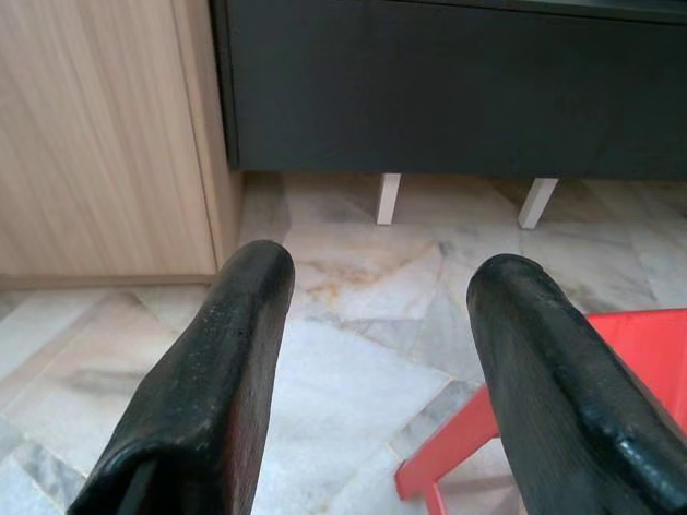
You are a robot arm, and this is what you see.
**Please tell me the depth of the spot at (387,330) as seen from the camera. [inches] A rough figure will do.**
36 in.

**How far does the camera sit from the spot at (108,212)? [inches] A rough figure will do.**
Maybe 28 in.

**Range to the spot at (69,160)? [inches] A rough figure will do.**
Somewhere near 25 in.

